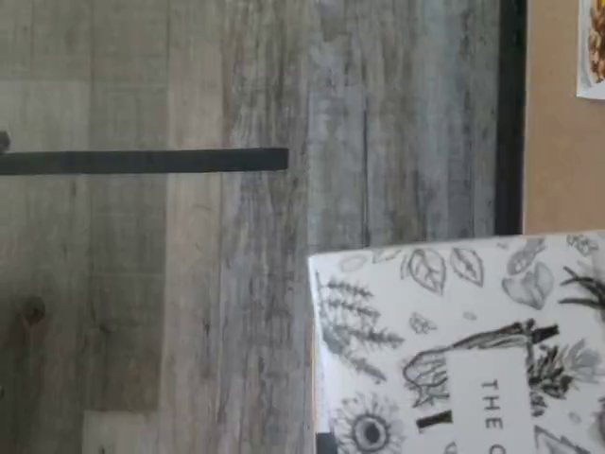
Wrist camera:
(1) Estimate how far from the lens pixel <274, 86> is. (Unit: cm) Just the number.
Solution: 47.1
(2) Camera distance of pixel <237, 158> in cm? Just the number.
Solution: 47.2
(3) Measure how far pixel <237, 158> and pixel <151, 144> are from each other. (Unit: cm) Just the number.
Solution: 7.3
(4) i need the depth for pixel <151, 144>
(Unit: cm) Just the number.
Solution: 47.7
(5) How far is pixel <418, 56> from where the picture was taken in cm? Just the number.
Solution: 46.5
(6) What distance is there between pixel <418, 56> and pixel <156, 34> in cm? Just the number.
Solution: 21.8
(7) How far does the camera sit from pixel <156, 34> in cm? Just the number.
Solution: 48.0
